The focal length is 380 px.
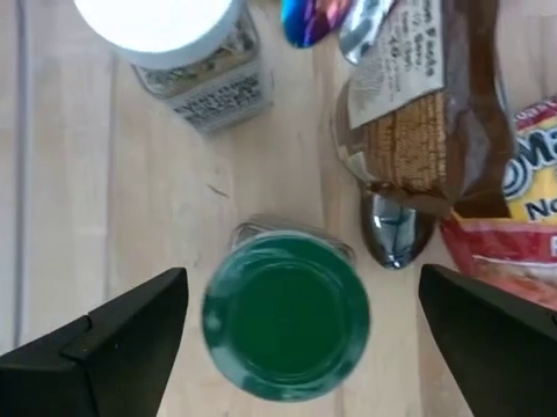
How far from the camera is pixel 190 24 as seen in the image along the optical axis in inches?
3.72

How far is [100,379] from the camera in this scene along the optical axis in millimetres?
61

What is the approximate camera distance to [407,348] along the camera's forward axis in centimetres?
20.5

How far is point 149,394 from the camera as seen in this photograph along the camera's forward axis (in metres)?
0.080

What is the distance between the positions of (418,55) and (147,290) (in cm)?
9.4

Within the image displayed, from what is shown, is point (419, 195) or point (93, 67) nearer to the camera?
point (419, 195)

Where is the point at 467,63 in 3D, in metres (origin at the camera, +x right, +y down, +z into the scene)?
(0.044, -0.034, 0.088)

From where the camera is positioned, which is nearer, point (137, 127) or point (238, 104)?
point (238, 104)

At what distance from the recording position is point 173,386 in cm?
20.5

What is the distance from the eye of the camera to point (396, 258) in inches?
7.14

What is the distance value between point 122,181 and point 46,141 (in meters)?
0.047

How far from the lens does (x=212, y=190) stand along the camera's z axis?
0.202 m

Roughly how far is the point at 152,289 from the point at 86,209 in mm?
139

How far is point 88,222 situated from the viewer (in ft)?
0.664

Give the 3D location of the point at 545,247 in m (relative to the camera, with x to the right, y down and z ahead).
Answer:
(0.117, 0.017, 0.166)

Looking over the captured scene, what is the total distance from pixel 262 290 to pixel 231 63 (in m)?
0.075

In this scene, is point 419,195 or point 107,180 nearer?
point 419,195

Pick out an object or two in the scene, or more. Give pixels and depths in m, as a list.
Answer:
- white-lidded jar [183,52]: 0.097 m
- spice jar [286,313]: 0.093 m
- brown cracker packet [428,105]: 0.102 m
- spoon [397,226]: 0.180 m
